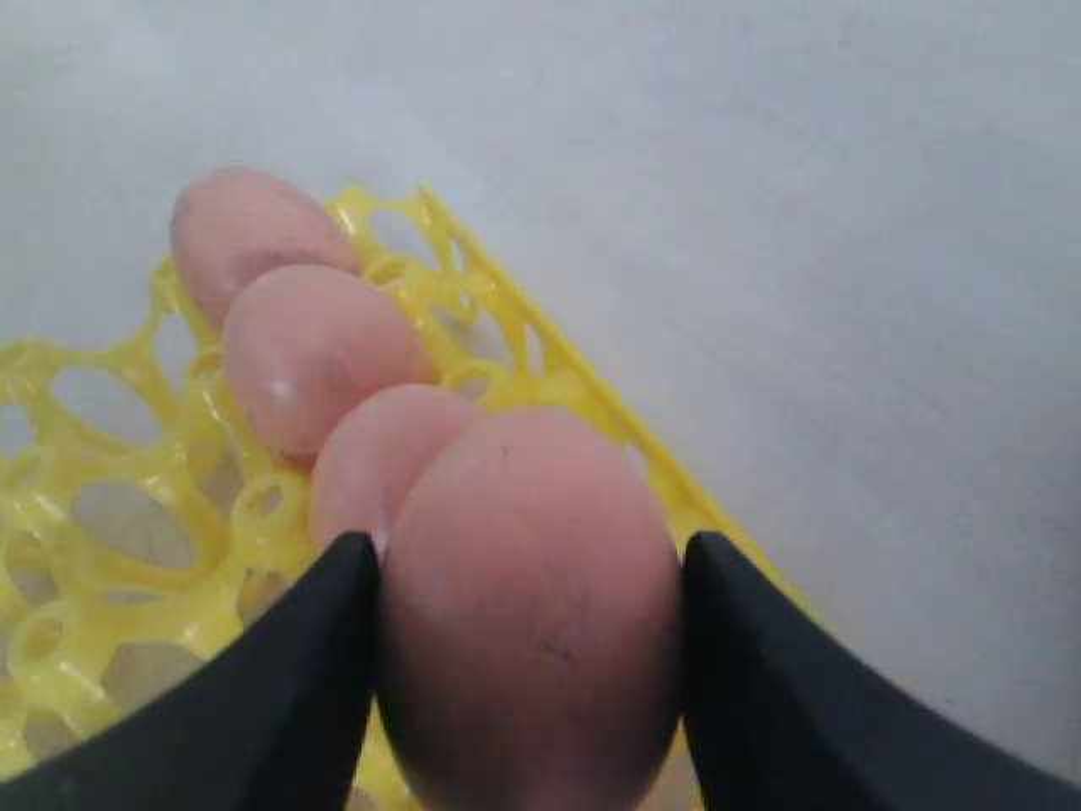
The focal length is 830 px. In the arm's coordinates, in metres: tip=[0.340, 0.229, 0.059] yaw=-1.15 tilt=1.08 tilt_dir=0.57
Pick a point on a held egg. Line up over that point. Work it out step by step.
Held egg: at (532, 625)
Spot straight below the gripper: (534, 591)
Offset right in the picture ≈ 0.006 m
Offset up in the picture ≈ -0.015 m
Picture right, in the arm's axes = (cos(yaw), sin(yaw)) = (cos(-1.15), sin(-1.15)) = (0.408, -0.913)
Picture up, in the arm's axes = (-sin(yaw), cos(yaw)) = (0.913, 0.408)
Move = offset right * picture right + offset up * picture up = 0.006 * (0.408, -0.913) + (-0.015) * (0.913, 0.408) = (-0.011, -0.012) m
Goal = tip + move = (0.340, 0.229) + (-0.011, -0.012) = (0.329, 0.217) m
Distance to move = sqrt((-0.011)^2 + (-0.012)^2) = 0.016 m
Lined up before the move (within 0.02 m)? 0.016 < 0.02, so yes
